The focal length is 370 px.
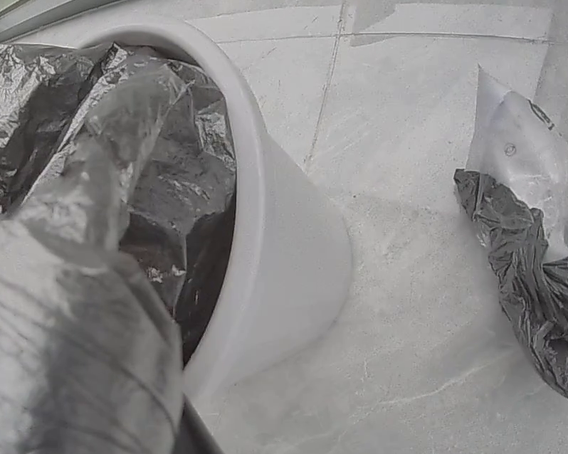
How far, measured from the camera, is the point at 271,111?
1.269ft

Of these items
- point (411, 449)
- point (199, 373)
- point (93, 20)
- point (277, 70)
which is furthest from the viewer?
point (93, 20)

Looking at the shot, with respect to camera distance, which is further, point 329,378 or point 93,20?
point 93,20

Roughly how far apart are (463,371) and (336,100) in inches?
10.00

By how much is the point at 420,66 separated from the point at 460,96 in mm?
46

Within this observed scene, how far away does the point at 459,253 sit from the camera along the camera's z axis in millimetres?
298

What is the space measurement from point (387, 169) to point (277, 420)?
0.239m

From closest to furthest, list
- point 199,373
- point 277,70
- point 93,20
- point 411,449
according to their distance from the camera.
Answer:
point 199,373
point 411,449
point 277,70
point 93,20

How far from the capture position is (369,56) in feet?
1.149

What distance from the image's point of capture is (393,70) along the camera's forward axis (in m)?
0.339

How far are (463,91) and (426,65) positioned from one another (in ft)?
0.136

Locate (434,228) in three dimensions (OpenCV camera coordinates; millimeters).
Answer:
(122, 2, 309)

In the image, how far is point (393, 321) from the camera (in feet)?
1.017

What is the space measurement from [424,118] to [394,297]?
0.489 feet

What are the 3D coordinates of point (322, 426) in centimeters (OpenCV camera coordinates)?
(4.2, 16.9, 31.4)

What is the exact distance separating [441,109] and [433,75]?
34 mm

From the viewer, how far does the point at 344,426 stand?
30.8cm

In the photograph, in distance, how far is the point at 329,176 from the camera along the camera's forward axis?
0.354m

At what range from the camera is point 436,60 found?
322 millimetres

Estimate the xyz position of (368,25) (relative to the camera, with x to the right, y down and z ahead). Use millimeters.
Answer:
(95, -194, 354)

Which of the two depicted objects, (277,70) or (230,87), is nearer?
(230,87)

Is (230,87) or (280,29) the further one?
(280,29)

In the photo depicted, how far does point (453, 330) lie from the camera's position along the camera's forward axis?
0.290 metres
